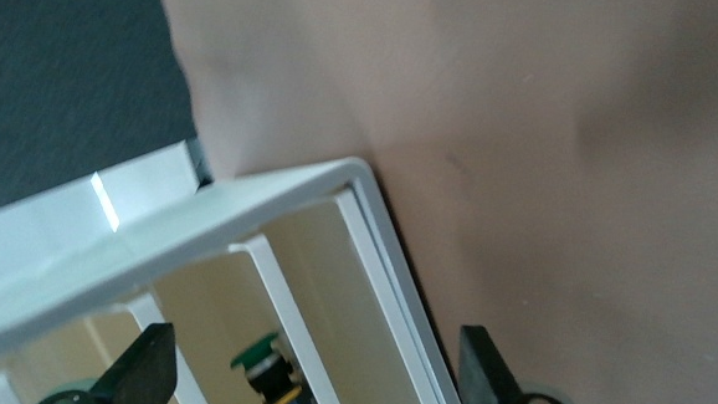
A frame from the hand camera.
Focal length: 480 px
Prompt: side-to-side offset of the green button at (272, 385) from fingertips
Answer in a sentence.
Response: With respect to the gripper tips, the lateral displacement of the green button at (272, 385) is 42 mm left.

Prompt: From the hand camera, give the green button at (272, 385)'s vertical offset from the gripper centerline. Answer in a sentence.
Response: Viewed through the wrist-mounted camera, the green button at (272, 385) is displaced vertically from the gripper's boresight by 101 mm down.

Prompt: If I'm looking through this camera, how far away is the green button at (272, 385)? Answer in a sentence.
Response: The camera is separated from the green button at (272, 385) by 329 mm.

